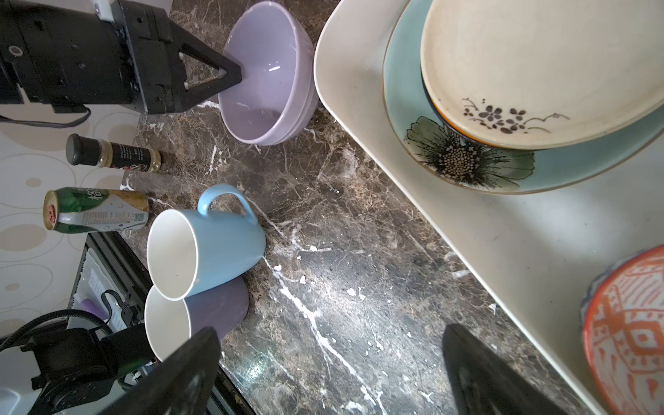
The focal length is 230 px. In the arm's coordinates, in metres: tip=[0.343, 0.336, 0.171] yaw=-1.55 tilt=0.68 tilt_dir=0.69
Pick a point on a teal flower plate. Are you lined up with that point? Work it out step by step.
Teal flower plate: at (575, 169)
Where the gripper would land if lowered vertically: (398, 266)
Gap right in the picture ≈ 0.126 m
Gap up in the picture ≈ 0.076 m
Picture right, in the arm's axes = (cos(yaw), sin(yaw)) = (cos(-1.55), sin(-1.55)) = (0.021, -1.000)
Picture up, in the arm's axes = (-sin(yaw), cos(yaw)) = (1.000, 0.021)
Move = gap right × picture right + gap up × picture up = 0.126 × (0.021, -1.000) + 0.076 × (1.000, 0.021) = (0.079, -0.124) m
Target = tip + move = (0.343, 0.336) + (0.079, -0.124) = (0.422, 0.212) m
Length of the move = √(0.079² + (-0.124)²) = 0.147 m
Lined up (within 0.02 m)? 0.147 ≥ 0.02, so no
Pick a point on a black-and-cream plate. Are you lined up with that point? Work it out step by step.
Black-and-cream plate: at (539, 65)
Where the gripper would land if lowered vertically: (398, 266)
Gap right in the picture ≈ 0.105 m
Gap up in the picture ≈ 0.145 m
Picture right, in the arm's axes = (cos(yaw), sin(yaw)) = (cos(-1.55), sin(-1.55)) = (0.021, -1.000)
Picture up, in the arm's axes = (-sin(yaw), cos(yaw)) = (1.000, 0.021)
Move = gap right × picture right + gap up × picture up = 0.105 × (0.021, -1.000) + 0.145 × (1.000, 0.021) = (0.147, -0.102) m
Target = tip + move = (0.343, 0.336) + (0.147, -0.102) = (0.490, 0.234) m
Length of the move = √(0.147² + (-0.102)²) = 0.179 m
Lined up (within 0.02 m)? 0.179 ≥ 0.02, so no
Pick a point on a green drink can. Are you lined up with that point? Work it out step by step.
Green drink can: at (97, 212)
Where the gripper would land if lowered vertically: (398, 266)
Gap right in the picture ≈ -0.430 m
Gap up in the picture ≈ 0.056 m
Picture right, in the arm's axes = (cos(yaw), sin(yaw)) = (cos(-1.55), sin(-1.55)) = (0.021, -1.000)
Picture up, in the arm's axes = (-sin(yaw), cos(yaw)) = (1.000, 0.021)
Move = gap right × picture right + gap up × picture up = -0.430 × (0.021, -1.000) + 0.056 × (1.000, 0.021) = (0.047, 0.431) m
Target = tip + move = (0.343, 0.336) + (0.047, 0.431) = (0.390, 0.767) m
Length of the move = √(0.047² + 0.431²) = 0.434 m
Lined up (within 0.02 m)? 0.434 ≥ 0.02, so no
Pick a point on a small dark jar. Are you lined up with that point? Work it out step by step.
Small dark jar: at (114, 154)
Where the gripper would land if lowered vertically: (398, 266)
Gap right in the picture ≈ -0.406 m
Gap up in the picture ≈ 0.137 m
Picture right, in the arm's axes = (cos(yaw), sin(yaw)) = (cos(-1.55), sin(-1.55)) = (0.021, -1.000)
Picture up, in the arm's axes = (-sin(yaw), cos(yaw)) = (1.000, 0.021)
Move = gap right × picture right + gap up × picture up = -0.406 × (0.021, -1.000) + 0.137 × (1.000, 0.021) = (0.128, 0.409) m
Target = tip + move = (0.343, 0.336) + (0.128, 0.409) = (0.471, 0.745) m
Length of the move = √(0.128² + 0.409²) = 0.429 m
Lined up (within 0.02 m)? 0.429 ≥ 0.02, so no
